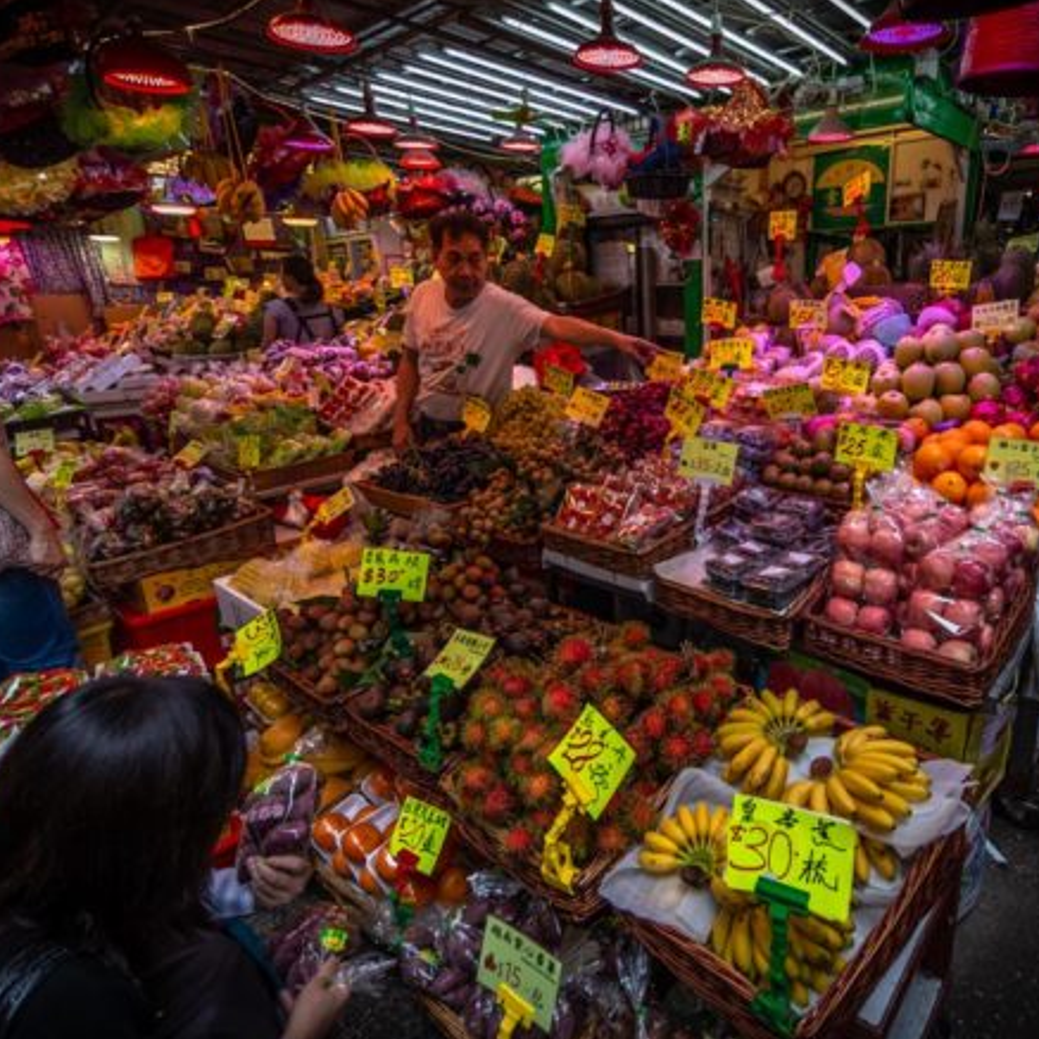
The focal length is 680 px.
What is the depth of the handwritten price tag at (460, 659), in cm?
198.3
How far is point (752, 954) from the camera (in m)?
1.29
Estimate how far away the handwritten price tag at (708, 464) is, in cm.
252.0
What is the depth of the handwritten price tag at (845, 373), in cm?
286.7
